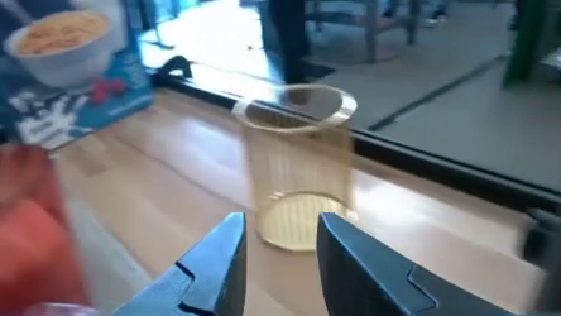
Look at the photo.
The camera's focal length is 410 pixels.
how far away is the spot at (394,89) from the camera in this shot
(Unit: mm) 2726
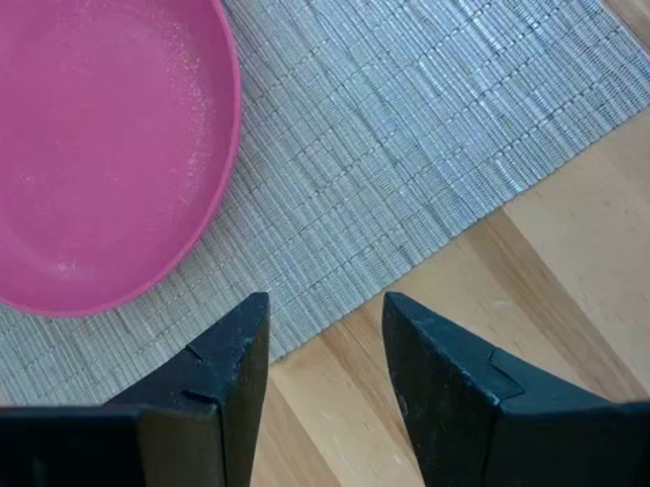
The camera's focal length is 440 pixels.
how far away is the spot at (2,369) from the camera in this shot
(Unit: mm) 245
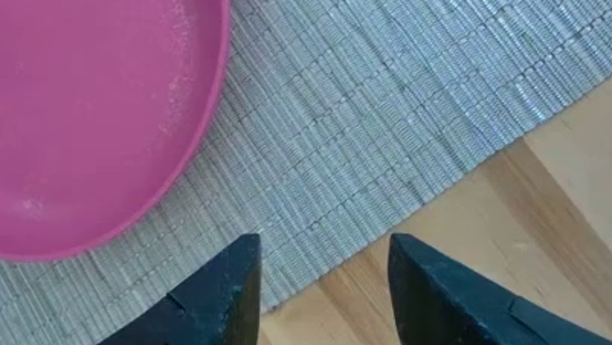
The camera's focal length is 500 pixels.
how far away is the spot at (484,139) from the camera in this shot
(Unit: mm) 191
